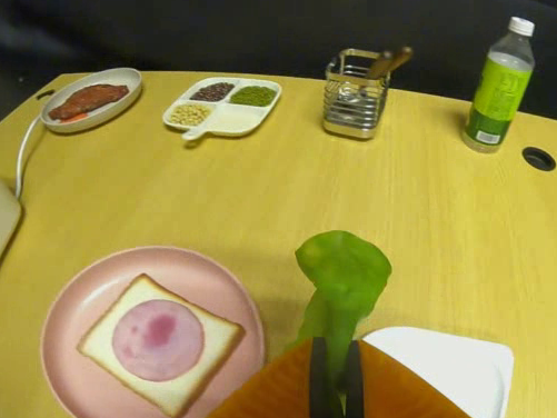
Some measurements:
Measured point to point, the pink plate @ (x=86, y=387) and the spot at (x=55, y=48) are 35.1 inches apart.
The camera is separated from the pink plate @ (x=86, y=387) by 9.2 inches.
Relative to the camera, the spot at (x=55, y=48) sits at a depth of 28.1 inches.
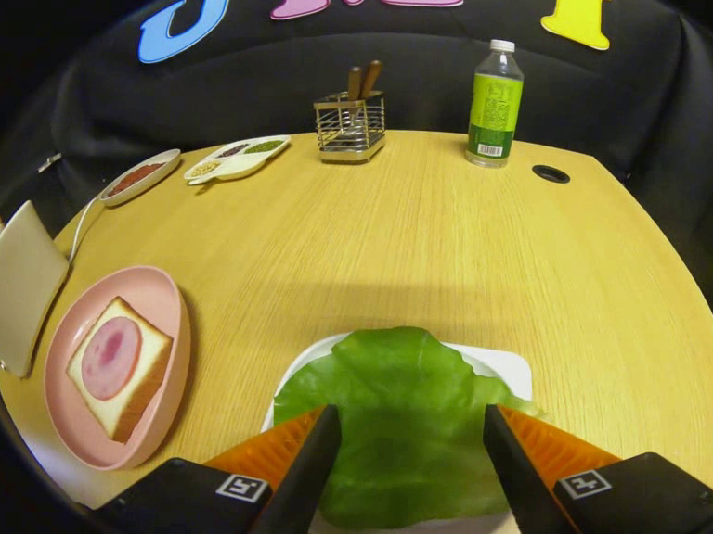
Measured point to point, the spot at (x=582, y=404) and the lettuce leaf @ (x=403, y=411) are 4.3 inches apart.
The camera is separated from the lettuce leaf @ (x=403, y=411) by 5.2 inches.
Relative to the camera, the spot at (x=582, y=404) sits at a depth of 4.9 inches.
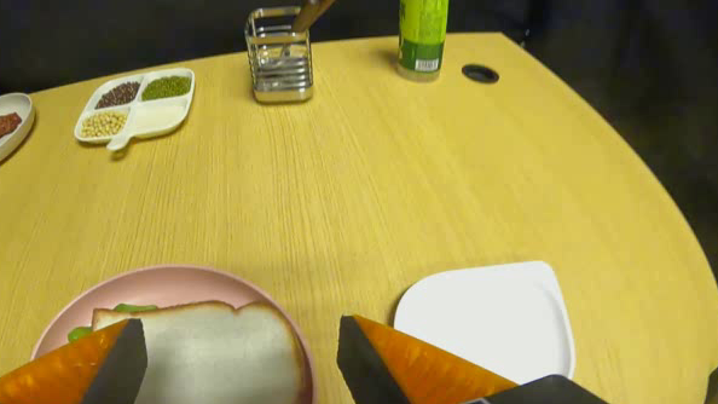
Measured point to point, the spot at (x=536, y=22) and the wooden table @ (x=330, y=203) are 33.1 inches apart.
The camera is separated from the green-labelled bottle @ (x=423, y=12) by 16.6 inches.
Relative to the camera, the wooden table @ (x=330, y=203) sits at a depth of 13.8 inches.
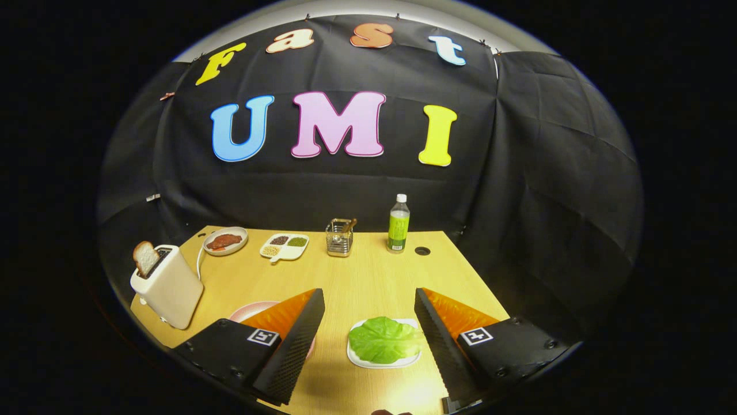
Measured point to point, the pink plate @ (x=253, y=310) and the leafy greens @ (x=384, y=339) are 11.0 inches apart.
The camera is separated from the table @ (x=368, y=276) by 19.5 inches.
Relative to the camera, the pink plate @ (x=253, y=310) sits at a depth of 11.6 inches.
